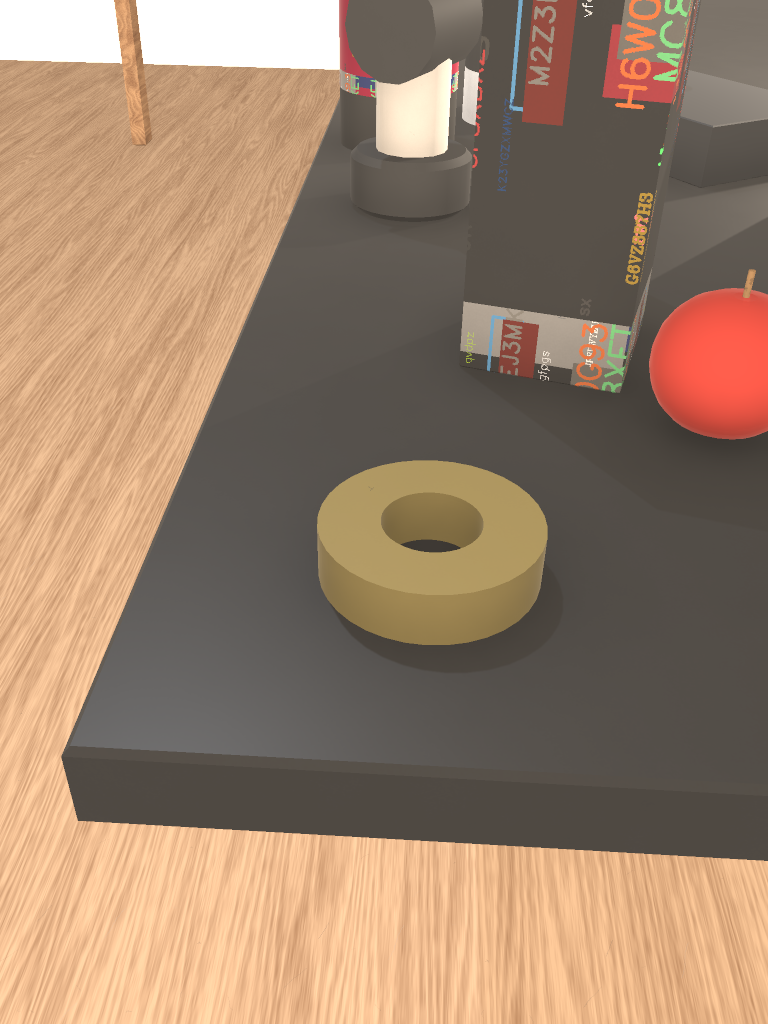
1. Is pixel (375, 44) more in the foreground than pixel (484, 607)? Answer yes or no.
no
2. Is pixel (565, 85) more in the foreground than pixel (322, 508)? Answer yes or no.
no
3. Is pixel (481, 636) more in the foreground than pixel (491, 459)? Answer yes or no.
yes
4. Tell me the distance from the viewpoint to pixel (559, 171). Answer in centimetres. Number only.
36.9
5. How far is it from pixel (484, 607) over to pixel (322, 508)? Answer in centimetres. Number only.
6.2
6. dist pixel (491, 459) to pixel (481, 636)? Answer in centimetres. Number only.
10.1
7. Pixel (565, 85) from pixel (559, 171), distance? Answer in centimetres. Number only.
3.1
